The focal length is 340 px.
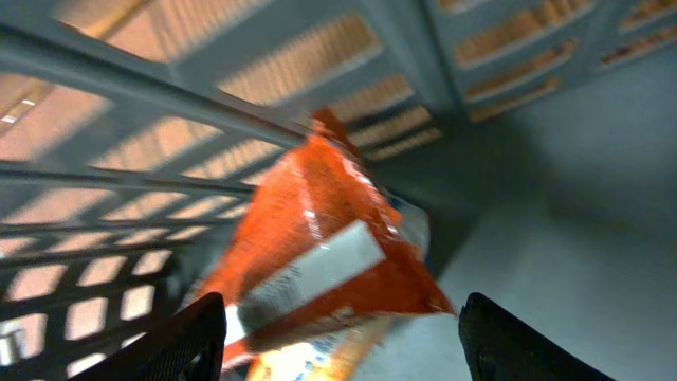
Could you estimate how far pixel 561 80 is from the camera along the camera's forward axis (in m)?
0.102

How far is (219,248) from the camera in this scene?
0.563 ft

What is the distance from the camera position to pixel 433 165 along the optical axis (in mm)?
139

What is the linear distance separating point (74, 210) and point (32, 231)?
0.64 inches

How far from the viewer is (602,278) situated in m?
0.117

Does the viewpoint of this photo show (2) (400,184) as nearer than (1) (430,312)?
No

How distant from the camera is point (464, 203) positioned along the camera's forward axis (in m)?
0.134

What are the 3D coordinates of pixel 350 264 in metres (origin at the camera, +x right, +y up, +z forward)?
(0.002, -0.015, 0.070)

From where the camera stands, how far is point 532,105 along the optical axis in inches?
4.75

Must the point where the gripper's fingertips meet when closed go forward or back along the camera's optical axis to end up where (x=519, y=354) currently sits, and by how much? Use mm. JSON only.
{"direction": "back", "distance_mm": 31}

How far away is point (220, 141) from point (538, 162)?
11.0cm

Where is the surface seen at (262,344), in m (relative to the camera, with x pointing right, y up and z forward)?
(-0.021, -0.040, 0.090)

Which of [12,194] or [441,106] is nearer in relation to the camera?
[12,194]

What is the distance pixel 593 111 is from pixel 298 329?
0.389 feet

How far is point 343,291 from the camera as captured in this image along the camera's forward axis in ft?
0.234

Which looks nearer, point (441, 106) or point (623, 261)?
point (441, 106)

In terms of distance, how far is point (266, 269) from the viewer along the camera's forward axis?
8.7 centimetres

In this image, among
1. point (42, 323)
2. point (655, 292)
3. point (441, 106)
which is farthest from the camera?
point (42, 323)

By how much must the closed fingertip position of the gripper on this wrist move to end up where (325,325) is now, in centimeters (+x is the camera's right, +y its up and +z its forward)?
(-0.3, 0.4, -1.9)

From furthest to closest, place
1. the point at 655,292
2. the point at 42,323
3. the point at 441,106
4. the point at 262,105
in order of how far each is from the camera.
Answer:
the point at 42,323 → the point at 655,292 → the point at 441,106 → the point at 262,105

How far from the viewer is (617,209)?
11.5 centimetres

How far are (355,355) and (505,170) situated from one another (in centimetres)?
8.4

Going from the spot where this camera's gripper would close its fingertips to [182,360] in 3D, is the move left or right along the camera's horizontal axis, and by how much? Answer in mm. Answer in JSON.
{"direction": "left", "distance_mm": 34}

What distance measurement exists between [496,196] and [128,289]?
0.555 feet

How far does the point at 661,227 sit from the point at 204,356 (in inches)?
5.67

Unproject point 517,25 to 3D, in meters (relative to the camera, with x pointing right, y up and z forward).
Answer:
(0.032, 0.030, 0.062)

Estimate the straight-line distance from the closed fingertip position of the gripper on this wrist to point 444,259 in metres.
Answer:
0.060
